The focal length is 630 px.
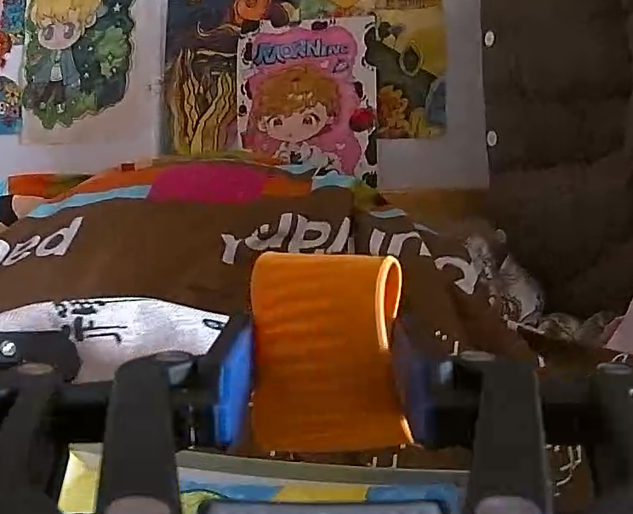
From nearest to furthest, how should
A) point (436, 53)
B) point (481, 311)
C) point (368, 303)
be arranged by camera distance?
point (368, 303), point (481, 311), point (436, 53)

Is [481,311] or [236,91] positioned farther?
[236,91]

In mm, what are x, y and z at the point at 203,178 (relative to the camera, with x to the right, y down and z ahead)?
(-146, -101, 806)

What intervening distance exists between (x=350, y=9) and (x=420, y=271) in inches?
25.94

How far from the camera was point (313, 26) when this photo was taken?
42.71 inches

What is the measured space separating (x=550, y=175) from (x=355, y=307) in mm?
663

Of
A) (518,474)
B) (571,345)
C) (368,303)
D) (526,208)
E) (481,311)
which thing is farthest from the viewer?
(526,208)

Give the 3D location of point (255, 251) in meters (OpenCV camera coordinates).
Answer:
(-0.066, -0.006, 0.681)

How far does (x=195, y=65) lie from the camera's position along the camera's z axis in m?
1.121

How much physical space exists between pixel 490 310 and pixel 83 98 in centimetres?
92.7

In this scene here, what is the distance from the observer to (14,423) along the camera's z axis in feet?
0.241

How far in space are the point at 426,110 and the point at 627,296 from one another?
1.956 feet

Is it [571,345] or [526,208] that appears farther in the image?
[526,208]

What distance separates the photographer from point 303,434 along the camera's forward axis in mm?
129

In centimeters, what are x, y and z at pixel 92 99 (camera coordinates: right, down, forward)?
(-44.0, -30.0, 115.2)

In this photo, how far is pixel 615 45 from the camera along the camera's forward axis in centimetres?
61.8

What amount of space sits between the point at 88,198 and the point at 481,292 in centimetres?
51.1

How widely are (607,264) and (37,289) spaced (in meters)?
0.623

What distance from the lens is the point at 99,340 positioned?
213mm

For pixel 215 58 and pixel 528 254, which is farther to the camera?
pixel 215 58

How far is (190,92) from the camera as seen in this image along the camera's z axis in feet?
3.709

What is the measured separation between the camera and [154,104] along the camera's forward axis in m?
1.142

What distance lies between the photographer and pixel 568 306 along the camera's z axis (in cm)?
68.5
